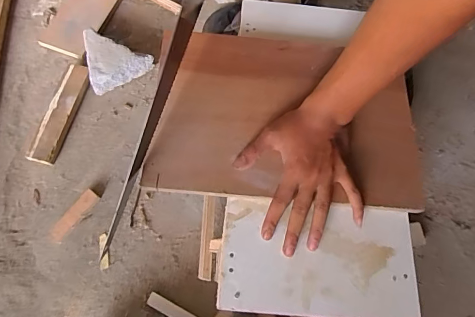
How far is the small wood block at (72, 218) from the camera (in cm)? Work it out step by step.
Edges: (95, 192), (52, 240)
Physical size ≈ 11.7 cm
Size in the image = √((95 − 52)² + (240 − 192)²) = 64 px
Focal length ≈ 370 px
Depth = focal length × physical size / size in the image = 370 × 11.7 / 64 = 67.6 cm
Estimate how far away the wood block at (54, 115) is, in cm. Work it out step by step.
Edges: (82, 65), (39, 163)
Physical size ≈ 21.6 cm
Size in the image = √((82 − 39)² + (163 − 65)²) = 107 px
Depth = focal length × physical size / size in the image = 370 × 21.6 / 107 = 74.7 cm
